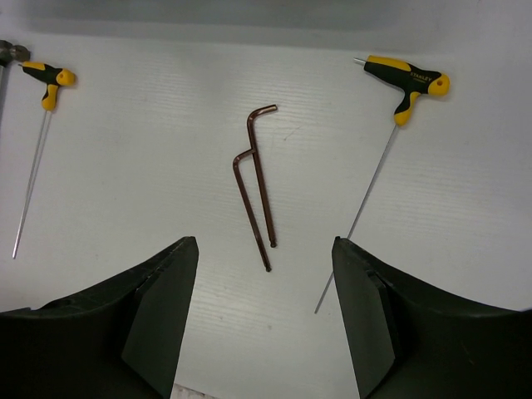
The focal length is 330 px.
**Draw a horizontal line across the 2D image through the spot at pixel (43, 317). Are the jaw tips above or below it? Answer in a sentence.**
The jaw tips appear above the spot at pixel (43, 317) in the 2D image.

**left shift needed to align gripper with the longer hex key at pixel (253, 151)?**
Yep.

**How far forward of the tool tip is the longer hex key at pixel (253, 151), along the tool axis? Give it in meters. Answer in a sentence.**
The approach depth from the fingertips to the longer hex key at pixel (253, 151) is about 0.178 m.

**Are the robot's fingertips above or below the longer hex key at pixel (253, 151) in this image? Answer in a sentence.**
The robot's fingertips appear below the longer hex key at pixel (253, 151) in the image.

